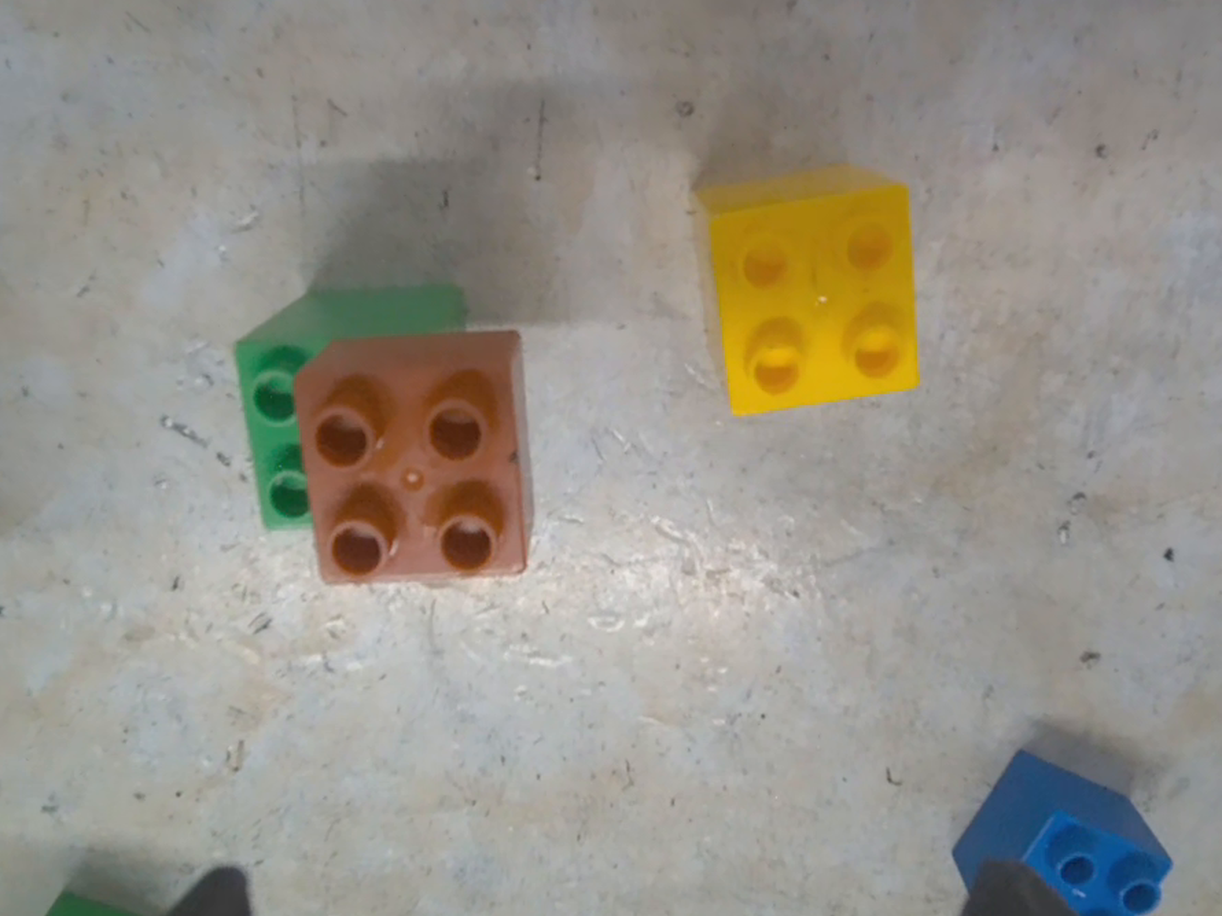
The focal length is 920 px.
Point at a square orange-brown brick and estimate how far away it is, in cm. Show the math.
Location: (419, 455)
Opposite edges: (404, 336), (423, 579)
Size in pixels = sqrt((423 - 404)^2 + (579 - 336)^2) = 244 px
True size ≈ 3.4 cm
Depth = focal length * true size / size in pixels = 920 * 3.4 / 244 = 12.8 cm
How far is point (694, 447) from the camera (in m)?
0.20
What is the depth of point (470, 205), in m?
0.18
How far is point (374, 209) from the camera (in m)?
0.18
